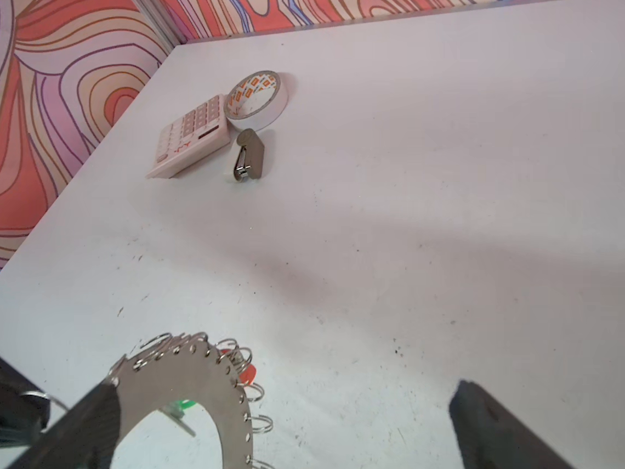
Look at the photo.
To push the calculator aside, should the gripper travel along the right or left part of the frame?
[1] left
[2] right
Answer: [1]
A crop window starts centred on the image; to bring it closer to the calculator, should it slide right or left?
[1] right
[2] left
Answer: [2]
